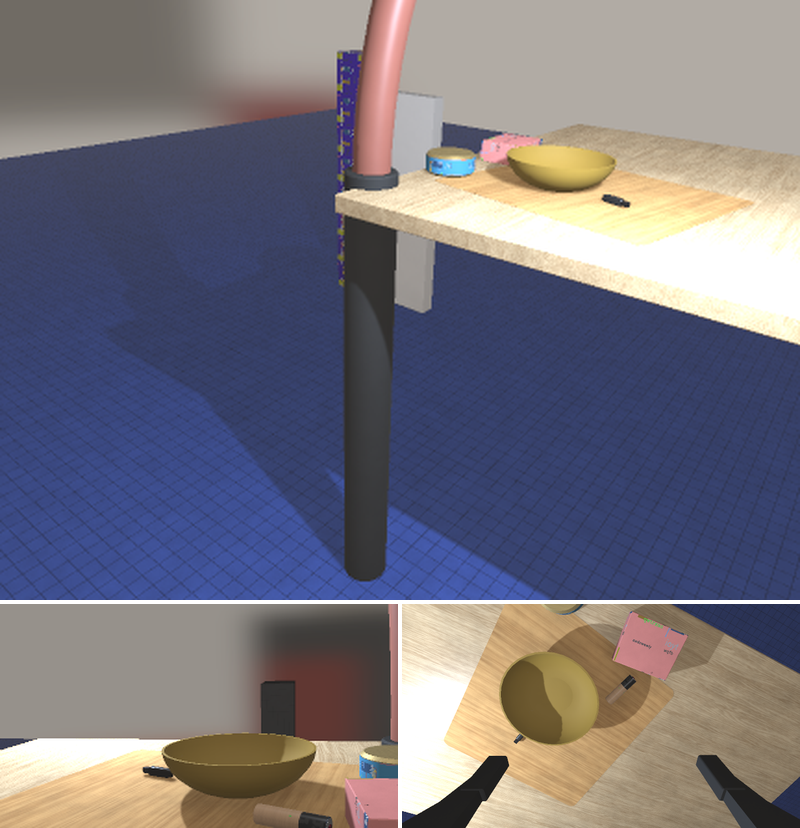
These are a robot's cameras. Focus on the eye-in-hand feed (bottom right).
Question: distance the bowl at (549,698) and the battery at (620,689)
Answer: 5.6in.

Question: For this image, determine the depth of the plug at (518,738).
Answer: 16.7in.

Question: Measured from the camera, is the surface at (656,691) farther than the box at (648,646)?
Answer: Yep.

